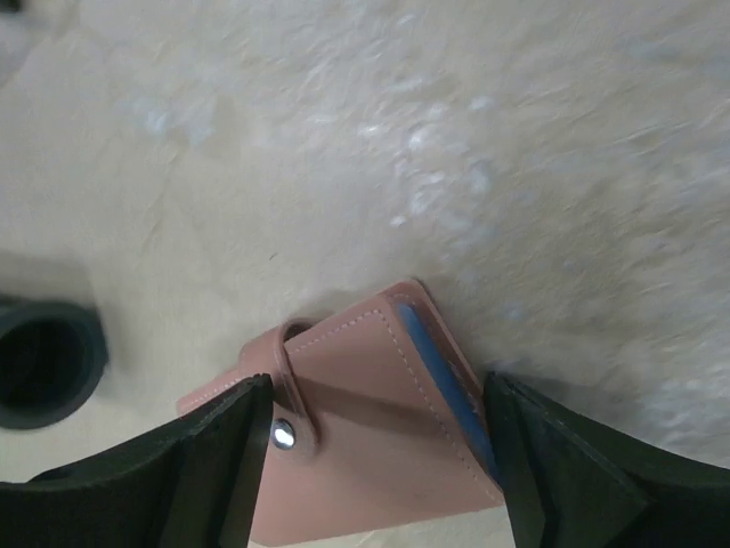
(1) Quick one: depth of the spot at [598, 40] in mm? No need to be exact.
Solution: 116
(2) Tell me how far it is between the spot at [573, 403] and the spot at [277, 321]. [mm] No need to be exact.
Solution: 104
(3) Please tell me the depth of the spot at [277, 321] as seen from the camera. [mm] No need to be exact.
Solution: 182
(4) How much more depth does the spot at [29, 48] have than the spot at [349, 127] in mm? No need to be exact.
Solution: 50
